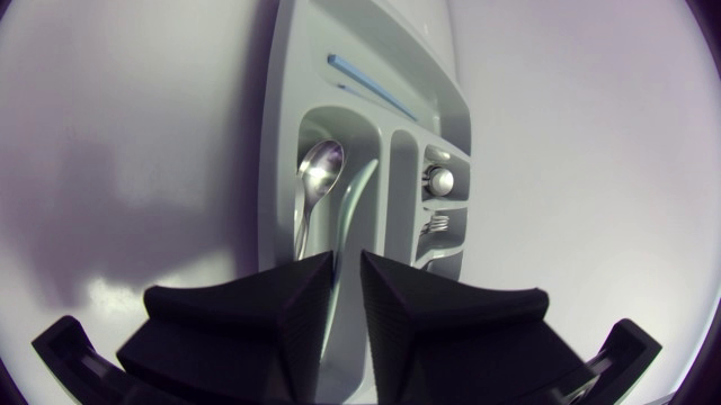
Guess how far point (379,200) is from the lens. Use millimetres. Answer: 144 mm
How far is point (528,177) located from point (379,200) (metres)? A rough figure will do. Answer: 0.54 m
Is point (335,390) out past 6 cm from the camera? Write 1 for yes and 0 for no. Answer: 1
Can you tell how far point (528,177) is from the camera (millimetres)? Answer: 502 mm
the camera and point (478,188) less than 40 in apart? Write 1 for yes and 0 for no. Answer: 1
